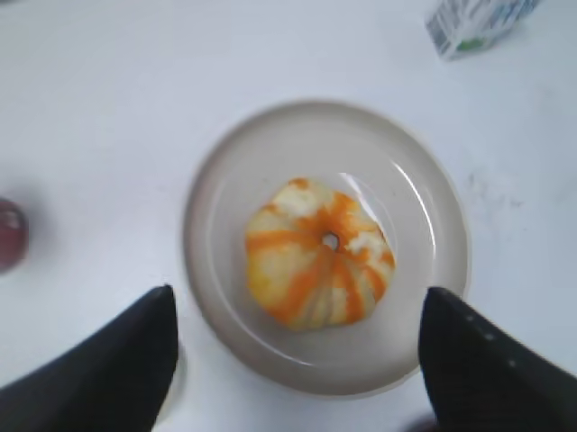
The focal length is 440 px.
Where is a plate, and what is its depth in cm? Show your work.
Position in the image: (424, 193)
Edge pixels: (250, 367), (395, 124)
Size in pixels = √((395 − 250)² + (367 − 124)²) = 283 px
Actual size ≈ 23.0 cm
Distance = focal length × actual size ÷ size in pixels = 440 × 23.0 ÷ 283 = 35.8 cm
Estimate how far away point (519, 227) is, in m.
0.39
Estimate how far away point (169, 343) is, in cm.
11.2
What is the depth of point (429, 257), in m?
0.36
